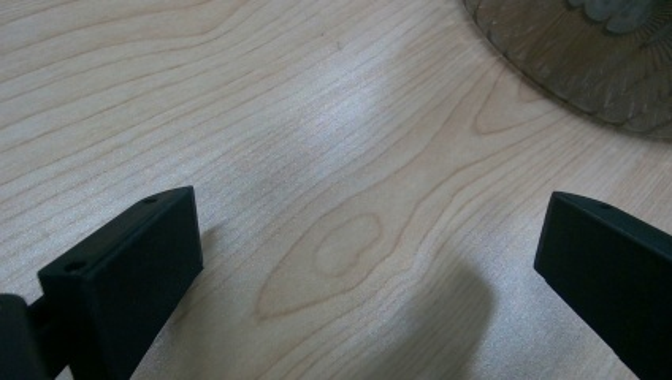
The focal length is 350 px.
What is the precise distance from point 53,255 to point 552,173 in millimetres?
160

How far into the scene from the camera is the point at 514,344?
3.85 inches

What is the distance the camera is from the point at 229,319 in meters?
0.09

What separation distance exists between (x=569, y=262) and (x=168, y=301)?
0.292ft

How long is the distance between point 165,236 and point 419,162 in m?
0.08

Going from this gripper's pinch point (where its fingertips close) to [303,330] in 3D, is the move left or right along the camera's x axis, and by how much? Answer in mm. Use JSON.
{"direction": "left", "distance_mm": 18}

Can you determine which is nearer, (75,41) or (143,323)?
(143,323)

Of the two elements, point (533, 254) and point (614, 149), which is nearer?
point (533, 254)

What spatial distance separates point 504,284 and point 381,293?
3.9cm

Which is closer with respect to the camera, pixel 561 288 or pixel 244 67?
pixel 561 288

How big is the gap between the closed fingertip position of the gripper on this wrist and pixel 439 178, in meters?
0.03

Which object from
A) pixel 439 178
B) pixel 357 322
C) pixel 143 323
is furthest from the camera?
pixel 439 178

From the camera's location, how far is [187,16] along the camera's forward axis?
0.430ft

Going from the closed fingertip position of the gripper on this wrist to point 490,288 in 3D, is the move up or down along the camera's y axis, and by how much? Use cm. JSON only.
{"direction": "down", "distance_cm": 2.2}

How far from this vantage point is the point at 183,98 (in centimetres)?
11.6

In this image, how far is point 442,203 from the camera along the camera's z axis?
11.3 centimetres

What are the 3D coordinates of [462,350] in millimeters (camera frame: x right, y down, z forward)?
(35, 45, 95)

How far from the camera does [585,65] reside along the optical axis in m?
0.12

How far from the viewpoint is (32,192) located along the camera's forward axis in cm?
9.7

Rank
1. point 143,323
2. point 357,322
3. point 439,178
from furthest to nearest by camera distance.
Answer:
point 439,178
point 357,322
point 143,323

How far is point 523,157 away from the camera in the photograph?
0.13 metres

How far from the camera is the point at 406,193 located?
0.11m

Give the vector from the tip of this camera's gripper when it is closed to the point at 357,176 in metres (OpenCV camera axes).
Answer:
(-0.003, -0.012, 0.000)

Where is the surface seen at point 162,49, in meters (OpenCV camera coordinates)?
(-0.062, -0.051, 0.123)

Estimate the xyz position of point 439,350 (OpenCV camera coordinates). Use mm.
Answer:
(29, 44, 95)

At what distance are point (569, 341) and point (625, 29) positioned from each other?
9.7 centimetres

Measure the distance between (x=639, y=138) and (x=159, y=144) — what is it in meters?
0.18
